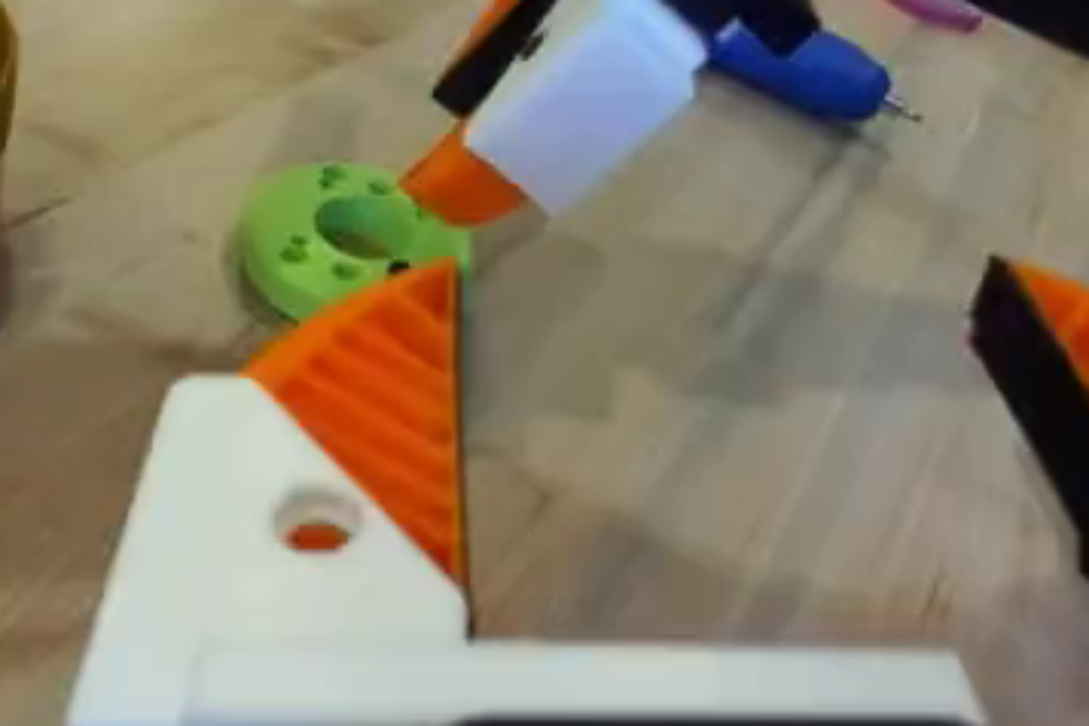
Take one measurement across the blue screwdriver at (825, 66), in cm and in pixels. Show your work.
Real size ≈ 4.6 cm
Opposite edges: (803, 112), (840, 38)
Apparent size = √((840 - 803)² + (112 - 38)²) = 83 px
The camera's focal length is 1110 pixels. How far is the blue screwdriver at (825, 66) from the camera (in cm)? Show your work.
Distance from the camera = focal length · real size / apparent size = 1110 · 4.6 / 83 = 61.5 cm
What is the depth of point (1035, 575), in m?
0.404
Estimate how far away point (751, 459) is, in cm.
41.1
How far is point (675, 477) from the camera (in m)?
0.394
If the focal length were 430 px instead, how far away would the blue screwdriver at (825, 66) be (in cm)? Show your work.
Distance from the camera = focal length · real size / apparent size = 430 · 4.6 / 83 = 23.8 cm
